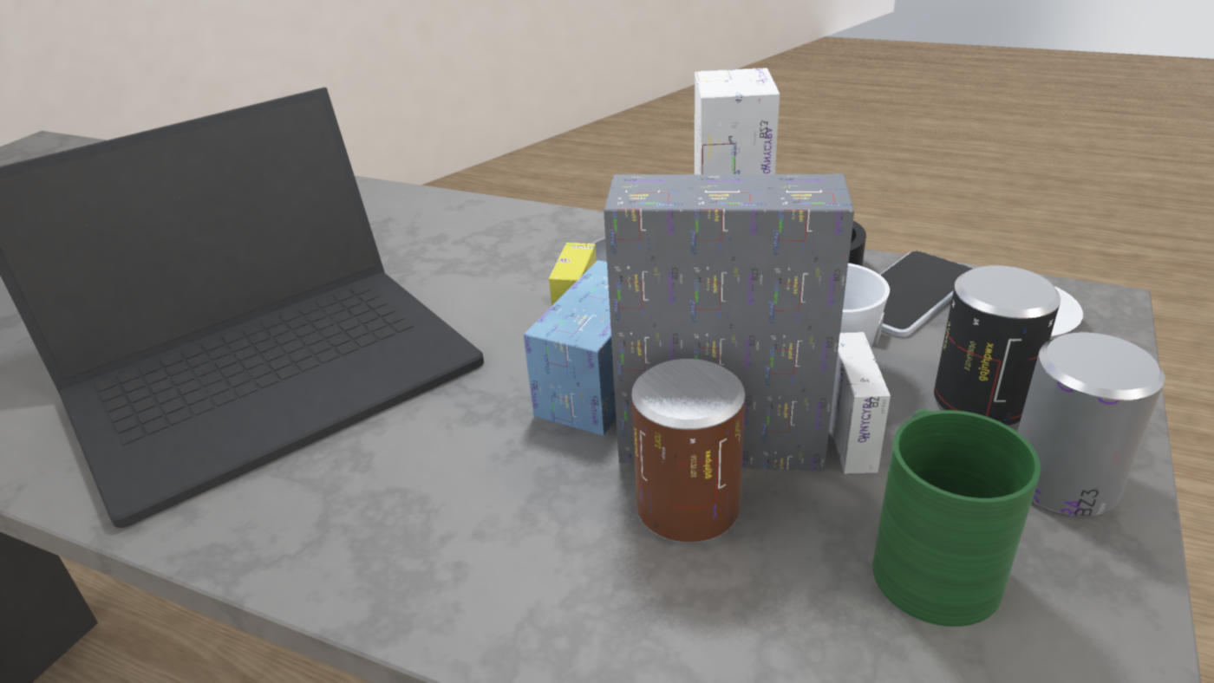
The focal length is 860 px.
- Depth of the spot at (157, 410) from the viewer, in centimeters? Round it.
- 74 cm
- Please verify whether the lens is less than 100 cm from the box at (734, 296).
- Yep
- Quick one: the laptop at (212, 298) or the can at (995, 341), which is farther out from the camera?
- The laptop
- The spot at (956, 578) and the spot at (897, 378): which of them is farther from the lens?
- The spot at (897, 378)
